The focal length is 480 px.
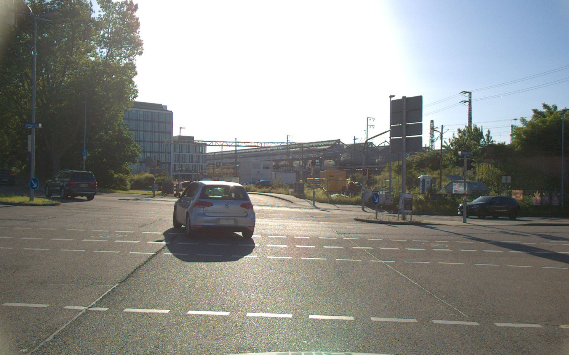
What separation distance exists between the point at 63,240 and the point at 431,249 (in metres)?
8.76

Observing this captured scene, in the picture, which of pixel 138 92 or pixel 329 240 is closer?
pixel 329 240

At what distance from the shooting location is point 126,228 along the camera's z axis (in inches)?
555

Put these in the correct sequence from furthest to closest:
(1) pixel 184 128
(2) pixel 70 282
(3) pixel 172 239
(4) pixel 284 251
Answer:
(1) pixel 184 128
(3) pixel 172 239
(4) pixel 284 251
(2) pixel 70 282

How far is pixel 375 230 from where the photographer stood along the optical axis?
1671 cm

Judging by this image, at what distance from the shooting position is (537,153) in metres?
46.8

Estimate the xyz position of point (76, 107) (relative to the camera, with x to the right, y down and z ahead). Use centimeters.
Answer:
(-2101, -630, 4717)

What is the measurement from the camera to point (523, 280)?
7807mm

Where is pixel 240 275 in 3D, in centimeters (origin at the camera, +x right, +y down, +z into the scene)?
(-80, 158, 787)

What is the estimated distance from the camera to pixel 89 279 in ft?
23.2

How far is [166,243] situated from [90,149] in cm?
4589

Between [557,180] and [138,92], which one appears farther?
[138,92]

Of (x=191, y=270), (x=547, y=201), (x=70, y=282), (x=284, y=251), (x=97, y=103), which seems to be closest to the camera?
(x=70, y=282)

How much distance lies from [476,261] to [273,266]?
4.33 metres

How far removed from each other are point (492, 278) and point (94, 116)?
50870 millimetres

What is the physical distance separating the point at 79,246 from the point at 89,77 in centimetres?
4120

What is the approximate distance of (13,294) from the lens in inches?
237

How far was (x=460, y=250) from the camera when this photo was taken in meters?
11.7

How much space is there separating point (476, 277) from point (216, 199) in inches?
243

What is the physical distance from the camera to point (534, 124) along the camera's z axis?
154ft

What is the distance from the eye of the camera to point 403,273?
8300 mm

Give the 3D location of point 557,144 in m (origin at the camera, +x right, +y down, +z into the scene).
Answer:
(25.55, -2.71, 45.54)

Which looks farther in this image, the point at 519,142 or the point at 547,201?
the point at 519,142
